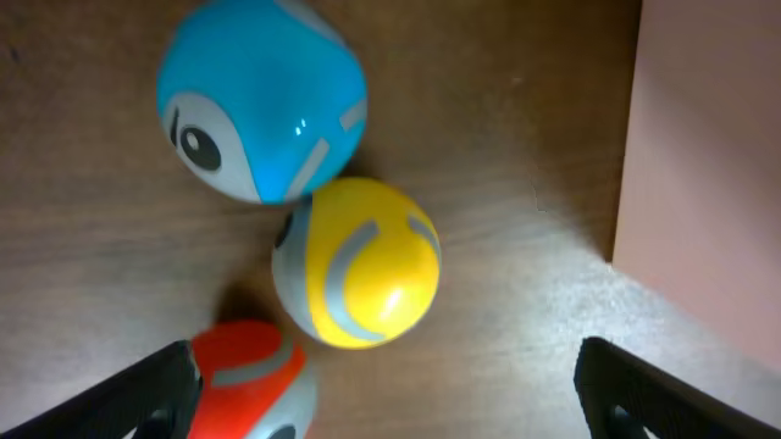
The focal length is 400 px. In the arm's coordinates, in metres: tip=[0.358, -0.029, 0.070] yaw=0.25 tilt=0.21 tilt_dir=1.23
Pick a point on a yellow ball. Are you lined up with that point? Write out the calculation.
Yellow ball: pixel (356, 251)
Going straight down, the gripper lands at: (378, 304)
Offset right in the image ≈ -0.006 m
Offset up in the image ≈ 0.016 m
Image right, in the arm's axes = (cos(yaw), sin(yaw)) = (cos(0.25), sin(0.25)) = (0.969, 0.247)
Image up, in the arm's axes = (-sin(yaw), cos(yaw)) = (-0.247, 0.969)
Move = offset right · image right + offset up · image up = -0.006 · (0.969, 0.247) + 0.016 · (-0.247, 0.969) = (-0.010, 0.014) m
New position = tip + move = (0.358, -0.029) + (-0.010, 0.014) = (0.348, -0.015) m
Length of the move = √((-0.010)² + 0.014²) = 0.017 m
Lined up (within 0.02 m)? 0.017 < 0.02, so yes
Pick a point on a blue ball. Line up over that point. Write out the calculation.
Blue ball: pixel (261, 84)
Going straight down, the gripper lands at: (378, 304)
Offset right in the image ≈ -0.029 m
Offset up in the image ≈ 0.063 m
Image right, in the arm's axes = (cos(yaw), sin(yaw)) = (cos(0.25), sin(0.25)) = (0.969, 0.247)
Image up, in the arm's axes = (-sin(yaw), cos(yaw)) = (-0.247, 0.969)
Move = offset right · image right + offset up · image up = -0.029 · (0.969, 0.247) + 0.063 · (-0.247, 0.969) = (-0.044, 0.054) m
New position = tip + move = (0.358, -0.029) + (-0.044, 0.054) = (0.314, 0.025) m
Length of the move = √((-0.044)² + 0.054²) = 0.070 m
Lined up before the move (within 0.02 m)? 0.070 ≥ 0.02, so no
